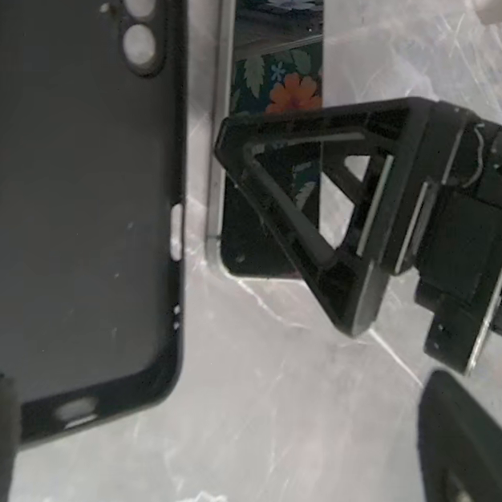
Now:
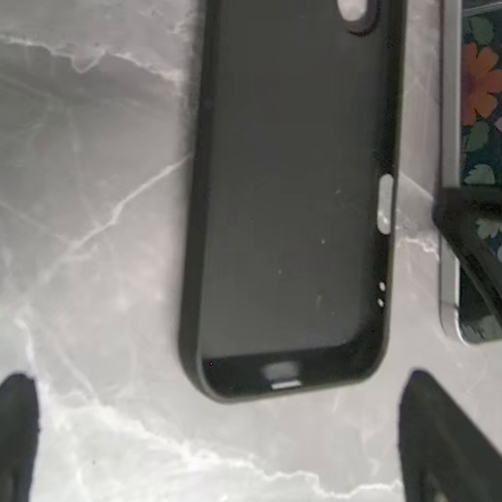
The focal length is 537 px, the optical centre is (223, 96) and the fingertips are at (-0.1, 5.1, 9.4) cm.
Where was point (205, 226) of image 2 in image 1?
out of view
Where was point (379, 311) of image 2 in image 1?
[175, 333]
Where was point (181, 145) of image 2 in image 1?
out of view
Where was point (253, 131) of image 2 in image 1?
[38, 176]
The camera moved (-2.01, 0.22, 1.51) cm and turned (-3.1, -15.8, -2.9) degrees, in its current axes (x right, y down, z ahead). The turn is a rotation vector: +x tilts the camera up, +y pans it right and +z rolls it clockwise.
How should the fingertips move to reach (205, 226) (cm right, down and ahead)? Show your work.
Match in image 1: out of view, so can't triangulate
Estimated depth ≈ 15.5 cm
Right of the camera ≈ -0.5 cm
Down from the camera ≈ 3.5 cm
From the fingertips = (right, down, depth) - fingertips = (-0.5, 3.5, 15.5) - (-0.1, 5.1, 9.4) = (-0.4, -1.6, 6.1) cm
Would the fingertips close on that exact spot? no
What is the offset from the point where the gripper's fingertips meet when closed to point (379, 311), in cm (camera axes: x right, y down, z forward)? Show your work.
Match in image 1: (175, 333)
Lens distortion: small
With the camera's turn undone = (175, 333) rotated by (3.1, 15.8, 2.9) degrees = (313, 302)
Disparity in x = 313 - 379 = -66 px
Pixels from centre = 313 - 223 = 90 px
Depth = (focal length * move right - pixels from centre * move ahead) / disparity = (537 * (-2.01) - 90 * 1.51) / (-66) = (-1079.37 - 135.9) / (-66) = -1215.27 / (-66) = 18.4 cm
Right of the camera ≈ 5.4 cm
Down from the camera ≈ 7.0 cm
From the fingertips = (right, down, depth) - fingertips = (5.4, 7.0, 18.4) - (-0.1, 5.1, 9.4) = (5.5, 1.9, 9.0) cm
Would the fingertips close on that exact spot? no
